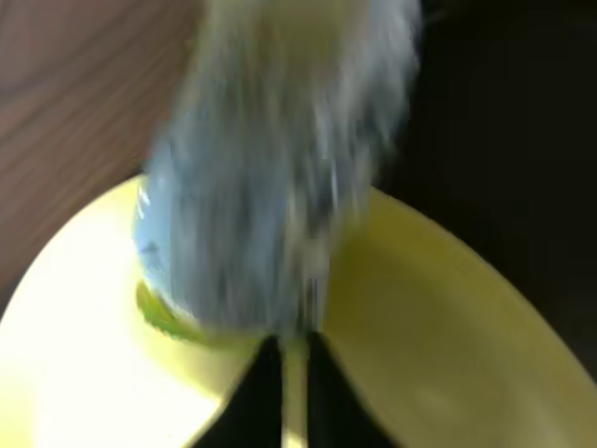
1. Determine whether the snack wrapper at pixel (x=264, y=162) is within 10 centimeters of the end-effector fingertips.
Yes.
